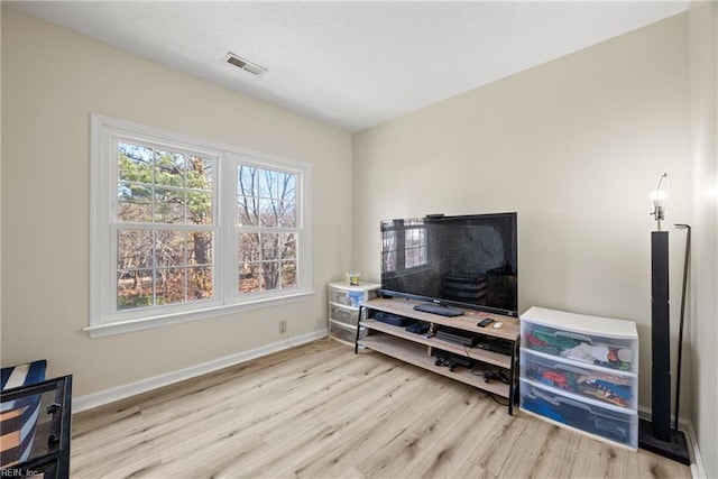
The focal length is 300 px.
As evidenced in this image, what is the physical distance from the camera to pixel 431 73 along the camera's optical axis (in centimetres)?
241

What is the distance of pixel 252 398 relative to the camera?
2.14 m

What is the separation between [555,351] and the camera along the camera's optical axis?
5.99 ft

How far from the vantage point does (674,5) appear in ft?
5.61

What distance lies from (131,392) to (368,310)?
2020 mm

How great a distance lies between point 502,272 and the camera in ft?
7.12

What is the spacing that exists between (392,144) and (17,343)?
3.36 m

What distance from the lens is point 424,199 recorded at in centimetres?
304

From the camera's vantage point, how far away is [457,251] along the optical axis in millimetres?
2439

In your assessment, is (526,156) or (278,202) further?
(278,202)

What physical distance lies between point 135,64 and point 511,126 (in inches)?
116

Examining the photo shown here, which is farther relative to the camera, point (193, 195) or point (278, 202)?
point (278, 202)

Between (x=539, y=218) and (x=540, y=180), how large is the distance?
297mm

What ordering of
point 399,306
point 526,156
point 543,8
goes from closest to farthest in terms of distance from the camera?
point 543,8, point 526,156, point 399,306

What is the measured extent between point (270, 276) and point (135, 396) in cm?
139

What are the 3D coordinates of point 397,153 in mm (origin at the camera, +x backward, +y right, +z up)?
(-3297, 432, 963)

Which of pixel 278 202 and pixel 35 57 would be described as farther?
pixel 278 202

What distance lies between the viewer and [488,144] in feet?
8.46

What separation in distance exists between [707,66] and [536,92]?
106 centimetres

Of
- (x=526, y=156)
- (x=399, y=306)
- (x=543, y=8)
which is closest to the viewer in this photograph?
(x=543, y=8)

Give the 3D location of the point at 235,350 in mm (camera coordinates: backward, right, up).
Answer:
(-2723, -1141, -1023)

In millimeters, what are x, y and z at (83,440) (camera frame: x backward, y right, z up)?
(-1691, -1575, -1149)

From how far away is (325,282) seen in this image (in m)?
3.50
